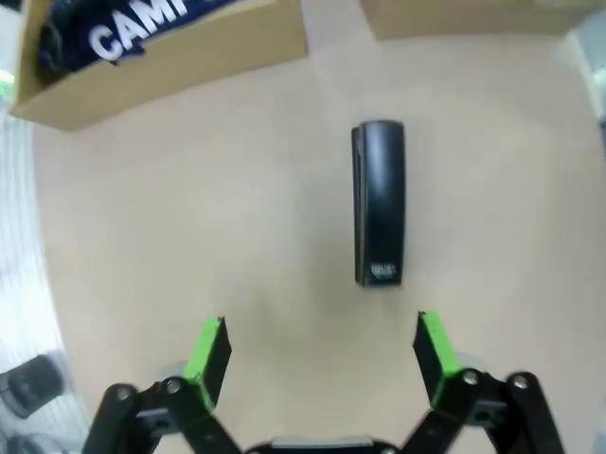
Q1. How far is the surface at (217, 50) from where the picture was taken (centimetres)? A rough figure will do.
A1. Somewhere near 22 centimetres.

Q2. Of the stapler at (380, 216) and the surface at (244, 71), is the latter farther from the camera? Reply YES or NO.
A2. YES

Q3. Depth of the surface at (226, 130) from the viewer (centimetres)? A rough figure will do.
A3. That's 26 centimetres.

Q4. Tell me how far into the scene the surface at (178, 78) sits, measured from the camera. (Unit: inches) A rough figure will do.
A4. It's about 9 inches away.

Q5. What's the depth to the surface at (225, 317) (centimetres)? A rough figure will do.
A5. About 26 centimetres.

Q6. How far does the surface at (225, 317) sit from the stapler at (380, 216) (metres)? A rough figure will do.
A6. Straight line: 0.15 metres.

